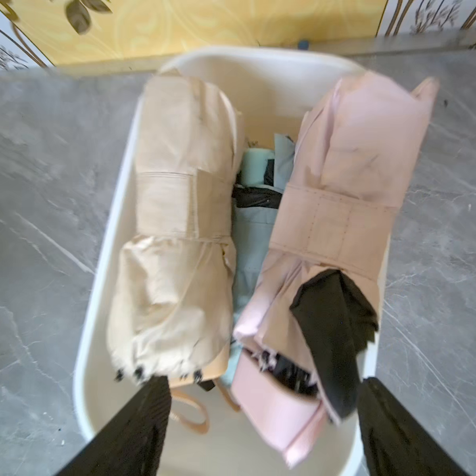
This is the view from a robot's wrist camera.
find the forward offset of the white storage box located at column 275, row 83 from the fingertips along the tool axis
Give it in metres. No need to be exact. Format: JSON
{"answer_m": 0.15}
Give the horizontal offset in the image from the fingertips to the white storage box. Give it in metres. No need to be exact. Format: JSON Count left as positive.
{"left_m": -0.01}
